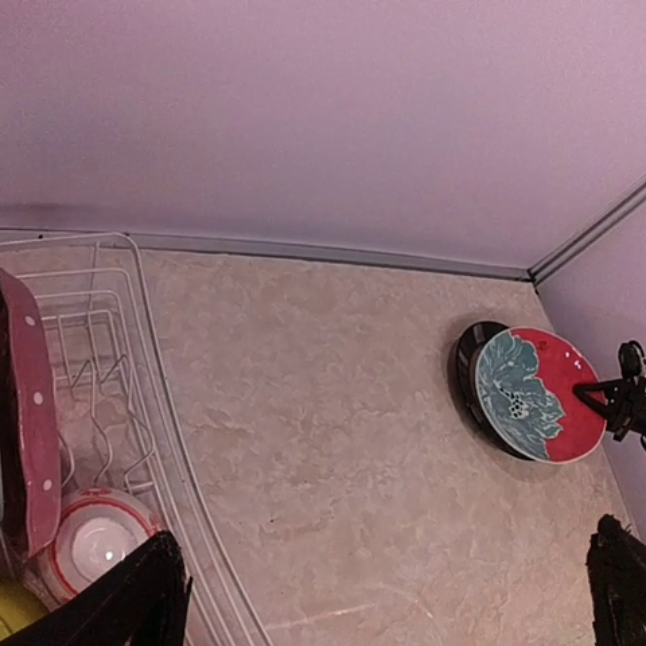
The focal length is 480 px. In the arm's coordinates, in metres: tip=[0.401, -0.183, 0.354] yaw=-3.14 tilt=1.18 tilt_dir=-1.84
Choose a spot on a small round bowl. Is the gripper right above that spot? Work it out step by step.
Small round bowl: at (106, 524)
Where the gripper would land: (161, 595)
Offset right in the picture ≈ -0.055 m
Offset up in the picture ≈ 0.038 m
Picture right, in the arm's axes = (cos(yaw), sin(yaw)) = (cos(-3.14), sin(-3.14)) = (-1.000, -0.002)
Picture up, in the arm's axes = (-sin(yaw), cos(yaw)) = (0.002, -1.000)
Move = offset right × picture right + offset up × picture up = -0.055 × (-1.000, -0.002) + 0.038 × (0.002, -1.000) = (0.055, -0.038) m
New position = tip + move = (0.401, -0.183) + (0.055, -0.038) = (0.456, -0.221) m
Length of the move = √(0.055² + (-0.038)²) = 0.067 m
Lined up (within 0.02 m)? 0.067 ≥ 0.02, so no
